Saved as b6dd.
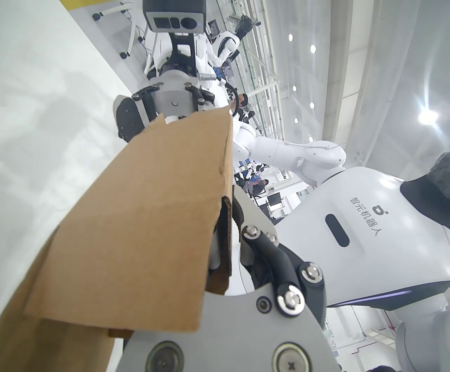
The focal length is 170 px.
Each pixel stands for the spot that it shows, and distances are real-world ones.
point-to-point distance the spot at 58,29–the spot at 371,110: 5.92 m.
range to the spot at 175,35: 0.22 m.
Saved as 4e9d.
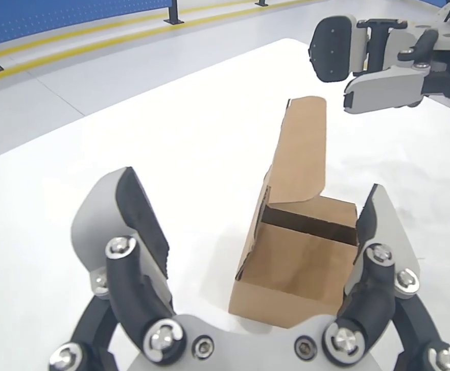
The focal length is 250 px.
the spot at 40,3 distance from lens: 1.50 m.
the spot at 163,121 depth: 0.36 m.
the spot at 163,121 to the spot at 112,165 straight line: 0.10 m.
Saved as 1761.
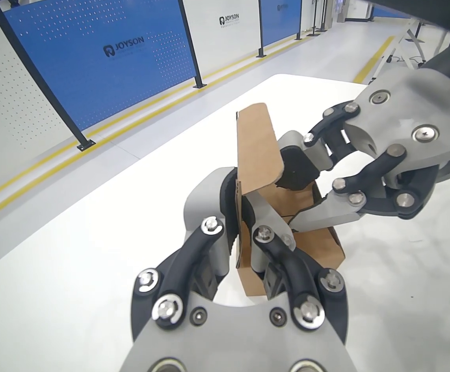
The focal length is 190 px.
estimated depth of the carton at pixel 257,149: 0.11 m.
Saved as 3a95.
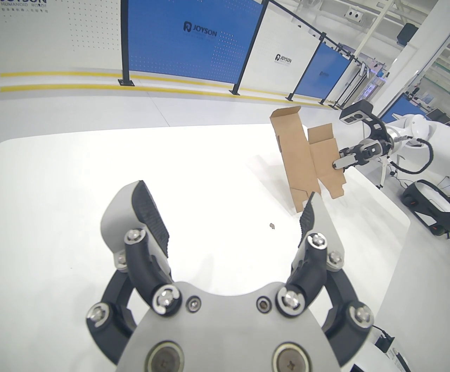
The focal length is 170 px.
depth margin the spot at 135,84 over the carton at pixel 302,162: 1.32 m.
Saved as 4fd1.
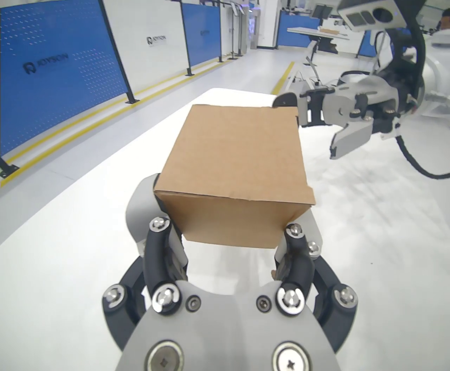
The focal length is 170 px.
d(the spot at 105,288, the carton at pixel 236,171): 0.20 m.
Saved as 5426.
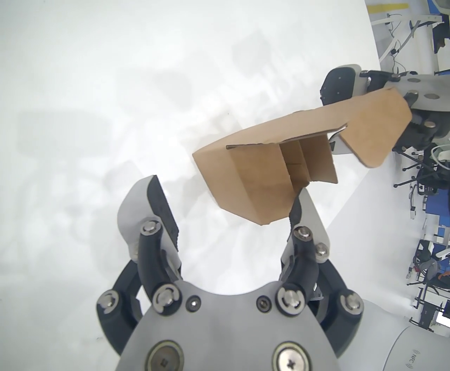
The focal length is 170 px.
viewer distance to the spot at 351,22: 0.35 m.
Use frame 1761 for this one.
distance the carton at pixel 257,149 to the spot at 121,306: 0.22 m.
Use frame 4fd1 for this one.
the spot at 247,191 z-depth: 0.08 m.
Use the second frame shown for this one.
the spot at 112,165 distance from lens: 0.31 m.
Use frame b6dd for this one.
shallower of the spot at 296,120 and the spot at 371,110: The spot at 371,110.
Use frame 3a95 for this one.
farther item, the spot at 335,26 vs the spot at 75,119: The spot at 335,26.
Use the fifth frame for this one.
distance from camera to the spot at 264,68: 3.26 m.
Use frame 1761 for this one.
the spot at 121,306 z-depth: 0.21 m.
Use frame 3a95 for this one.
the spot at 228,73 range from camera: 2.22 m.
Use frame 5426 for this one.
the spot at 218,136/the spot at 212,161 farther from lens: The spot at 218,136.
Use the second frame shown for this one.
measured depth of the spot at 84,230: 0.08 m.
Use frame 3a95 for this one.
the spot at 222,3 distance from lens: 1.55 m.
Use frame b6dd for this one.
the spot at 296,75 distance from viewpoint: 5.37 m.
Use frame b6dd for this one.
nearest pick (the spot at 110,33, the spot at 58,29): The spot at 58,29.
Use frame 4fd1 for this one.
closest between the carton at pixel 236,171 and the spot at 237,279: The carton at pixel 236,171.
